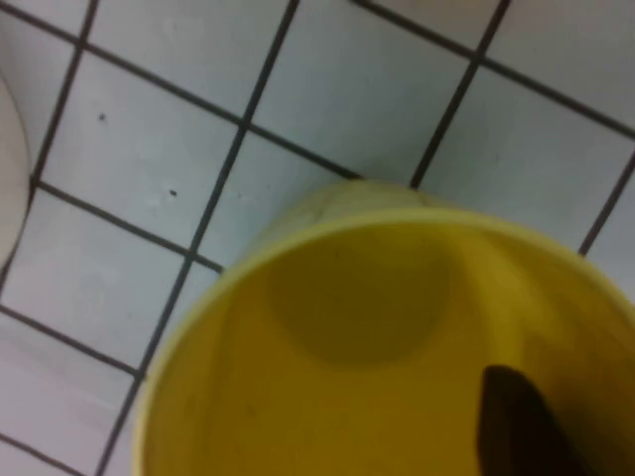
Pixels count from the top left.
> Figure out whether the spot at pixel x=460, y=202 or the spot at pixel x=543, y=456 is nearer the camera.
the spot at pixel x=543, y=456
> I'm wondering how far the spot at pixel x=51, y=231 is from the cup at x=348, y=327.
approximately 3.8 inches
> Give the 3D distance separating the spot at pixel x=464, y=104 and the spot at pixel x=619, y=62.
approximately 1.7 inches
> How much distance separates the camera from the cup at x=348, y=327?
approximately 6.7 inches
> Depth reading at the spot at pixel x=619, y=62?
approximately 6.7 inches
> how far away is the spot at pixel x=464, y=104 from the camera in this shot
approximately 6.9 inches
